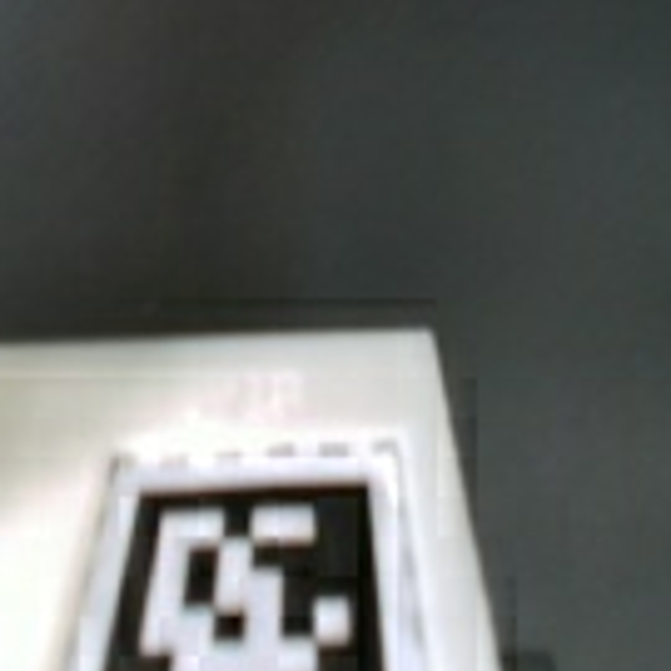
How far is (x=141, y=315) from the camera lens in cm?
13.1

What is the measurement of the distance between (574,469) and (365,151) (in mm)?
51

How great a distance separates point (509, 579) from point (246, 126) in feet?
0.22

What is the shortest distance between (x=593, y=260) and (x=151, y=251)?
0.07 m

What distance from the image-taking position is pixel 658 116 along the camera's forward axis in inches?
5.09

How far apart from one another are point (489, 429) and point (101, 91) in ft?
0.24

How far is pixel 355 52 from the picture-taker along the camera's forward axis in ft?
0.41

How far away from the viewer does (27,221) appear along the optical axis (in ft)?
0.41

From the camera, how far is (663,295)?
136 millimetres

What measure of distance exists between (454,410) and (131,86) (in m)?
0.06

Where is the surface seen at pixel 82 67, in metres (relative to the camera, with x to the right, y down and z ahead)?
(-0.040, -0.024, 0.122)

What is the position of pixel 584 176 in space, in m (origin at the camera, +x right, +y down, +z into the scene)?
(0.041, -0.015, 0.131)

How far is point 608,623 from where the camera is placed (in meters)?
0.15

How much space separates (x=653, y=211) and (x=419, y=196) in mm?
39

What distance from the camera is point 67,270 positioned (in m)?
0.13

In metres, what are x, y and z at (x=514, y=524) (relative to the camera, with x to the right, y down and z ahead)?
(0.032, 0.019, 0.144)

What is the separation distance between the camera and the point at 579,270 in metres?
0.13

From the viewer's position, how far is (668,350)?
0.453 ft
